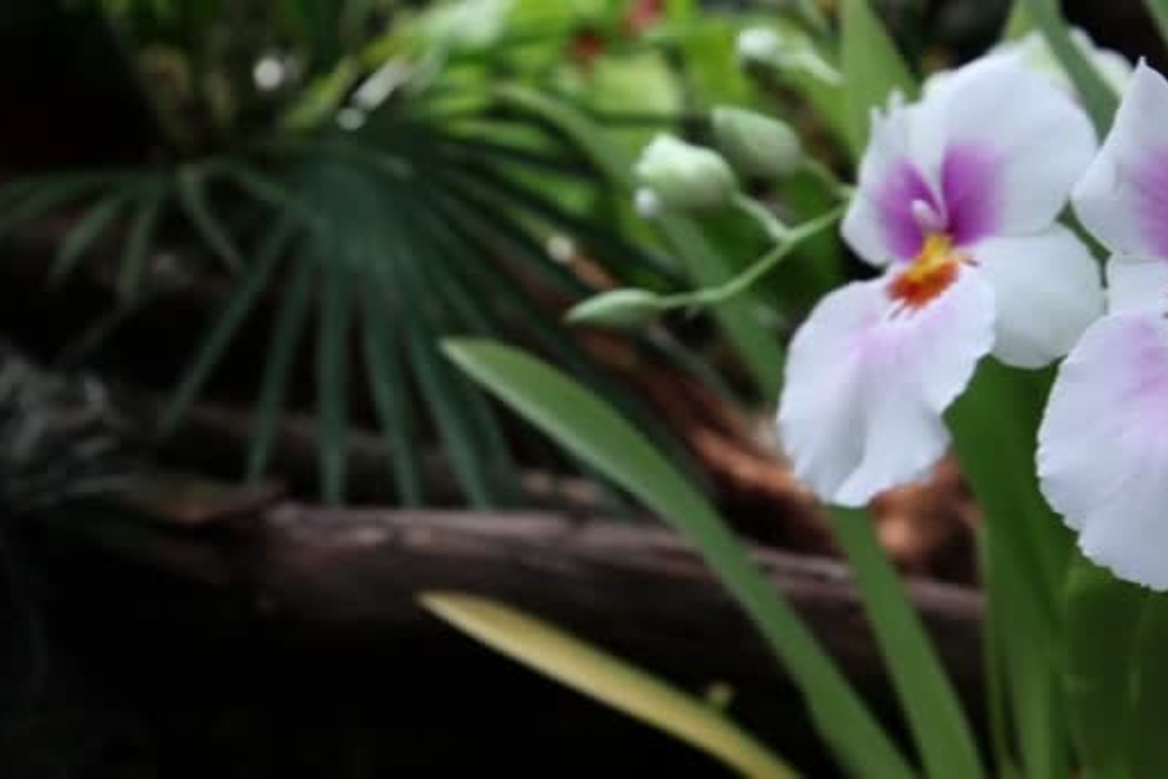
Am I right that the long green leaf at (x=388, y=356) is wider than 0.027 m?
no
how long is the thing, the white petal at (x=877, y=386)
Round it.
0.05 m
Quick question, how long is the white flower at (x=943, y=276)? Round it.
0.10 m
What's farther from the viewpoint: the wooden log at (x=543, y=579) or the white petal at (x=877, y=386)?
the wooden log
Which one is closer to the lens, the white flower at (x=943, y=276) or the long green leaf at (x=388, y=356), in this image?
the white flower
